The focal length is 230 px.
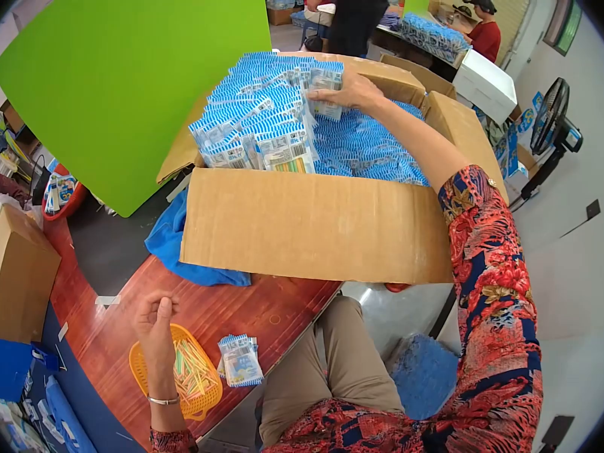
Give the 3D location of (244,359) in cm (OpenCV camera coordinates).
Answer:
(-11.8, 27.5, 41.8)

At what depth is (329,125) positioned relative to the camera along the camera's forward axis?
1.324 ft

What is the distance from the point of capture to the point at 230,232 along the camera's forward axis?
26.6 cm

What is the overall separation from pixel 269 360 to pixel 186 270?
27.1 cm

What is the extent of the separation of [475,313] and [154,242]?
62.5 cm

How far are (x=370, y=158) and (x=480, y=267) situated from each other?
0.864ft

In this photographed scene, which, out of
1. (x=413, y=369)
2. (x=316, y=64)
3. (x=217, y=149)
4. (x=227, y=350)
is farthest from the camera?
(x=413, y=369)

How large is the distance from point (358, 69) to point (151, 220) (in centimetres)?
61.1

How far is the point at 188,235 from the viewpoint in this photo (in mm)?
270

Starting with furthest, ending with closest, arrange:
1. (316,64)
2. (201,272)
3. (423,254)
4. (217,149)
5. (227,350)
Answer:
(201,272) > (227,350) > (316,64) > (217,149) > (423,254)

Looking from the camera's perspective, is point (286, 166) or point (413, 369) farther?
point (413, 369)

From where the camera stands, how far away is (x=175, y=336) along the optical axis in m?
0.425

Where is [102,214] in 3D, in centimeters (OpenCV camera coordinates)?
(-62.5, -3.7, 53.7)

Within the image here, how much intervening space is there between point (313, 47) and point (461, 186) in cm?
194.4

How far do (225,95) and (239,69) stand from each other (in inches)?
3.19

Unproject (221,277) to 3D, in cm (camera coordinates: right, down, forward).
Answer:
(-17.4, 11.0, 48.0)

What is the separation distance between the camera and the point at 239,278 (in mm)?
480

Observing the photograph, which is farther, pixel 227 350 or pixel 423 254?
pixel 227 350

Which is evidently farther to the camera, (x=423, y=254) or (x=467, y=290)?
(x=423, y=254)

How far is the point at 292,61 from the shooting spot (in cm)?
35.3

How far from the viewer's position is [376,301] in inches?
42.59

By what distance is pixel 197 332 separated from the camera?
447 mm

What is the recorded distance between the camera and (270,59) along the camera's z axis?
34.9 centimetres
